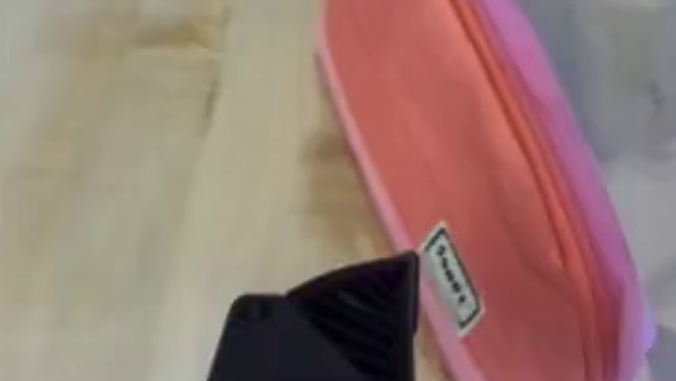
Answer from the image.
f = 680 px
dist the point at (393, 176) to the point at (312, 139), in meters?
0.06 meters.
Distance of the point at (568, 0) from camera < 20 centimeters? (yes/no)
No.
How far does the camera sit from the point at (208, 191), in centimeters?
30 centimeters.
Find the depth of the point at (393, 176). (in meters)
0.26 meters.
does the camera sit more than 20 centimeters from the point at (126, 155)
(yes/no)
Yes.
